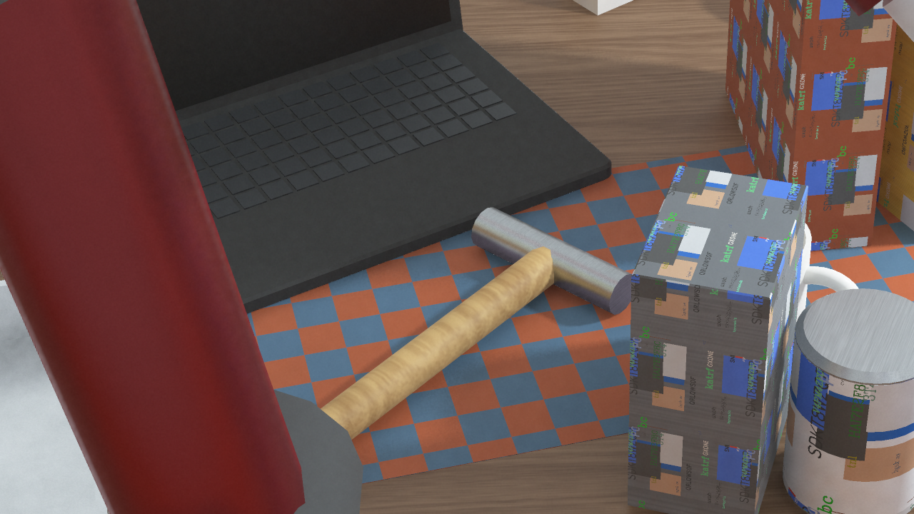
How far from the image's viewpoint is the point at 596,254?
119.0 centimetres

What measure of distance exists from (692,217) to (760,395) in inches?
3.78

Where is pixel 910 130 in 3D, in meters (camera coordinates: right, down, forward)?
(0.280, -0.078, 1.162)

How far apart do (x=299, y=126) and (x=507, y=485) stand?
36.9 cm

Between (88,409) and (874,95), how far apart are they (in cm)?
60.8

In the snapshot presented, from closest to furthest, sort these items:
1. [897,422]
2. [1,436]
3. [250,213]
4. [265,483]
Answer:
[265,483] → [897,422] → [1,436] → [250,213]

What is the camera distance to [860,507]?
97.9cm

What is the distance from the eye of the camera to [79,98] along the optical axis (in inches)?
22.96

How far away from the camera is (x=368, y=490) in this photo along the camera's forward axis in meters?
1.03

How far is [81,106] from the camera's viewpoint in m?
0.58

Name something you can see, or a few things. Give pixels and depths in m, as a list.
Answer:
- box (713, 342): 0.926 m
- hammer (483, 313): 1.113 m

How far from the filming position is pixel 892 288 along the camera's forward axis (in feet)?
3.78

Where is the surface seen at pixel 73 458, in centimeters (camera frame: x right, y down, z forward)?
(-21.6, 11.4, 105.9)

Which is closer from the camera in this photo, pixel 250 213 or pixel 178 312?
pixel 178 312

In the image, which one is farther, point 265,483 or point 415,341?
point 415,341

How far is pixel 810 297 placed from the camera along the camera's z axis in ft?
3.77

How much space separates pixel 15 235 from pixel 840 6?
0.60 metres

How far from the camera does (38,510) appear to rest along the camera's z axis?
102.7 cm
